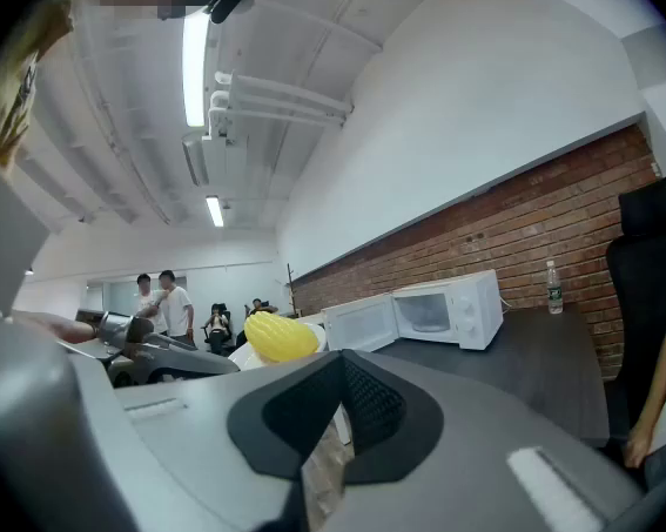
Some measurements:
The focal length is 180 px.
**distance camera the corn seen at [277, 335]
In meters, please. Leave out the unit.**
0.203

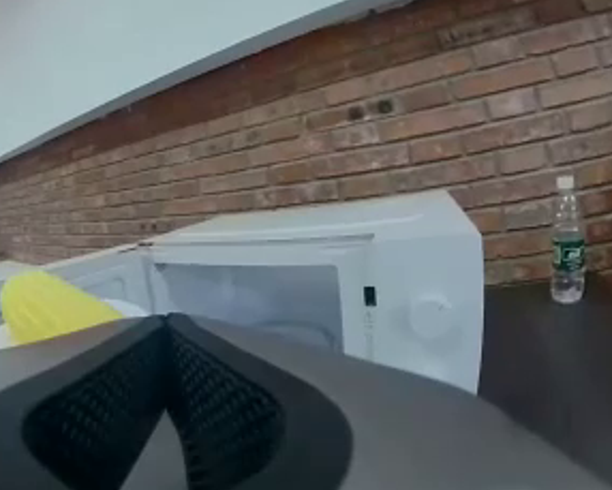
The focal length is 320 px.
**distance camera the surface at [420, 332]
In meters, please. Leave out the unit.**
0.311

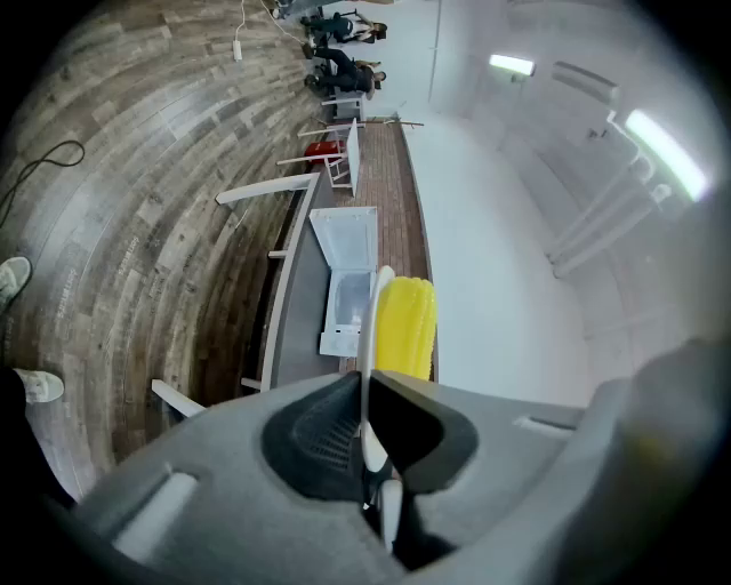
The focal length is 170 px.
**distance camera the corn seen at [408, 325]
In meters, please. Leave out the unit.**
0.131

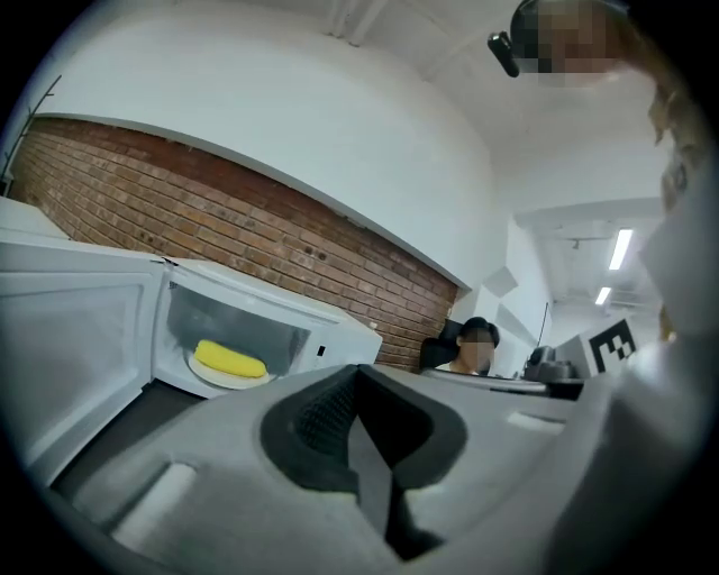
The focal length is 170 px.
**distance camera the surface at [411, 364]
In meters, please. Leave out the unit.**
1.074

